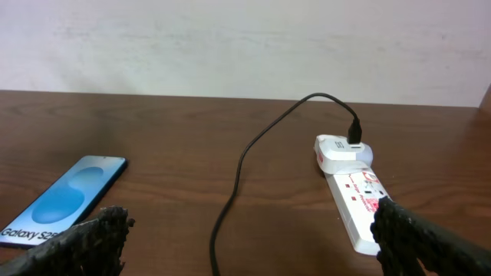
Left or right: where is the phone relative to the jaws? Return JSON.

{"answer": "left"}

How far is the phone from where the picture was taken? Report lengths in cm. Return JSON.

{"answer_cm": 30.5}

